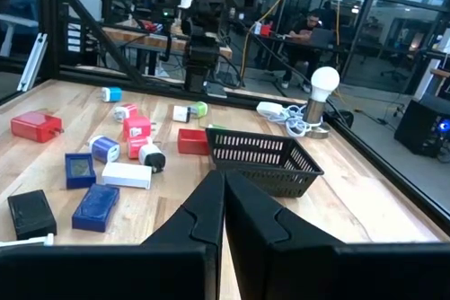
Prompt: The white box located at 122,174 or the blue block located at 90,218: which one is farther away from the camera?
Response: white box

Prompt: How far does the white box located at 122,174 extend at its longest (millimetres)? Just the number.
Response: 61

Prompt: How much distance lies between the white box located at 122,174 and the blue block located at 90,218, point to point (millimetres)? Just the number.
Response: 89

